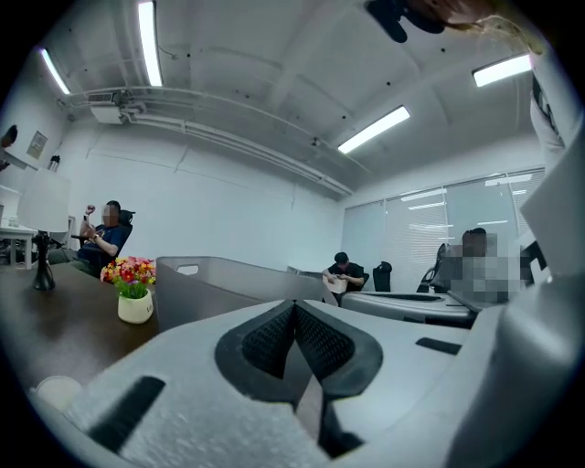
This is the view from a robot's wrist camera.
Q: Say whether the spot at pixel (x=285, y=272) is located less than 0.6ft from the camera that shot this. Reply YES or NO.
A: NO
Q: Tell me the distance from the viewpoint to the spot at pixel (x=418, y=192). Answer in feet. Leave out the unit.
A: 6.0
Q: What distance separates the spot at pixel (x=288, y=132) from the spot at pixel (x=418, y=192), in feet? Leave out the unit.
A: 8.9
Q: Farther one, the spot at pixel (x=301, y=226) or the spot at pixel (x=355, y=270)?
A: spot at pixel (x=301, y=226)
